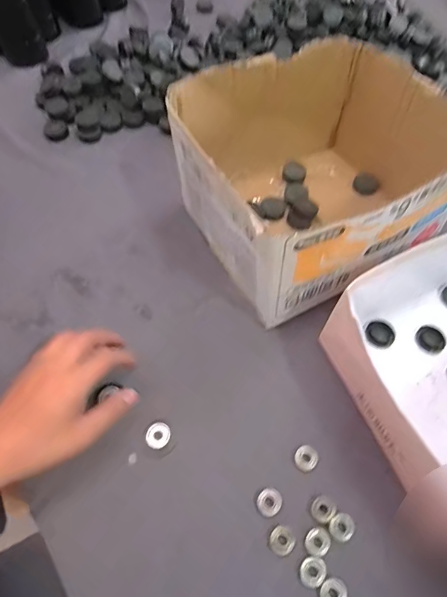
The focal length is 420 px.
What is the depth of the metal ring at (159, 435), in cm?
38.8
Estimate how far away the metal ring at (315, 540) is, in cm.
35.8
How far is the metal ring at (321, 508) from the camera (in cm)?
36.8
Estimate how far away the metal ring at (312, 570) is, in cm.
34.7
